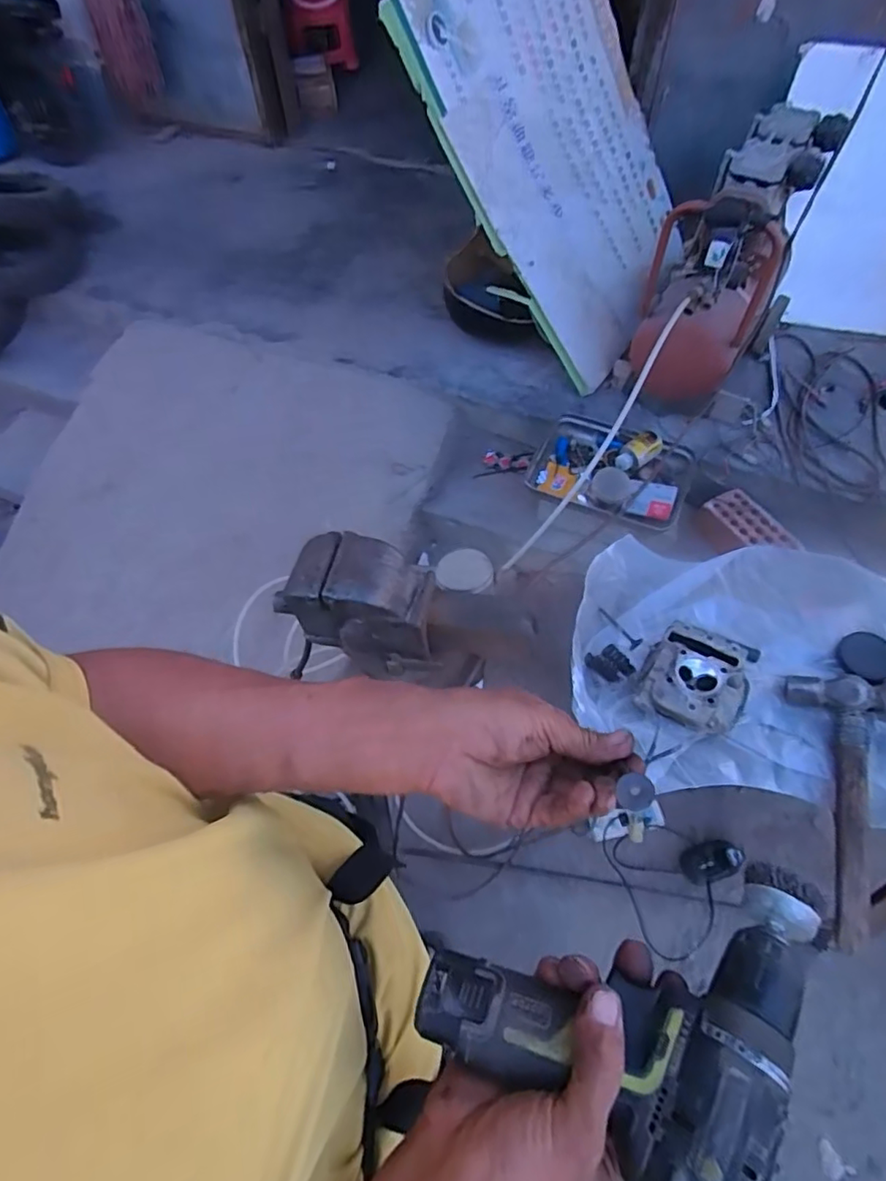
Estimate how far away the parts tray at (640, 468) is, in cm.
139.6
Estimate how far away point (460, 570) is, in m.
0.86
